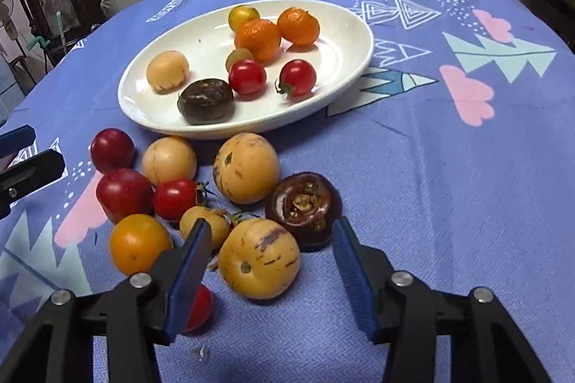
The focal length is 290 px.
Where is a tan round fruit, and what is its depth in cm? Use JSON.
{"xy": [246, 165], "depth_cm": 15.8}
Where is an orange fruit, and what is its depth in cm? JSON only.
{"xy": [258, 36], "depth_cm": 25.8}
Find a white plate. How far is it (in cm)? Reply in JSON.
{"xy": [339, 55], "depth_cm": 26.7}
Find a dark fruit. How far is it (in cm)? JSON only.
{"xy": [305, 203], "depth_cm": 15.0}
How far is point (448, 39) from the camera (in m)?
0.27
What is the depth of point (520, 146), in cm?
15.7
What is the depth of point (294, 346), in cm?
11.5
